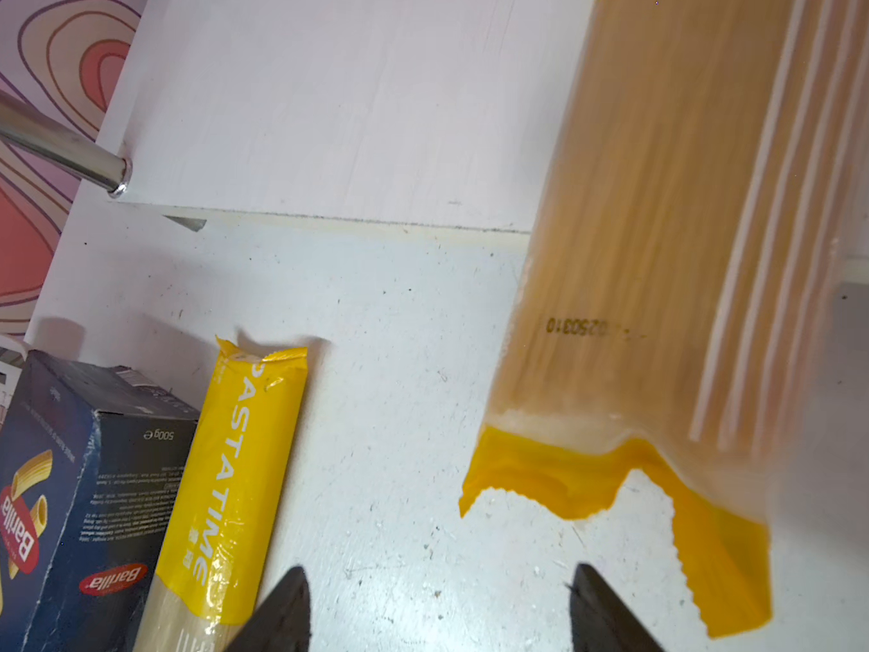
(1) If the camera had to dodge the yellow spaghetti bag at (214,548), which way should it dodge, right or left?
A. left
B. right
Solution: B
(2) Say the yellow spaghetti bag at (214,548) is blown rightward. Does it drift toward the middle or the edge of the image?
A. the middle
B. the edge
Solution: A
